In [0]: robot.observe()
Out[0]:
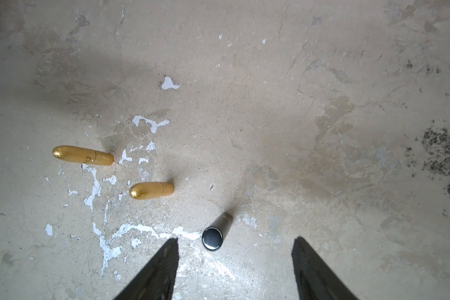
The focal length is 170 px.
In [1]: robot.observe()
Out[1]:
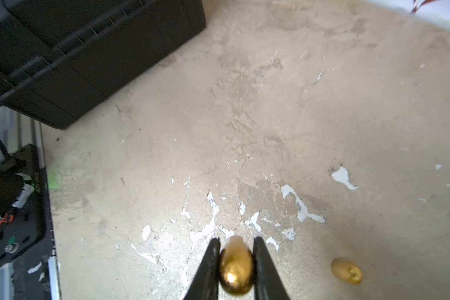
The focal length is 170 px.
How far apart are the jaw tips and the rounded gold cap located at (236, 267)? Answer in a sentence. From the fingertips, the distance to the rounded gold cap located at (236, 267) comes to 0.022 metres.
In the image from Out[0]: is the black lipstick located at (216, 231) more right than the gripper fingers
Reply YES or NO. NO
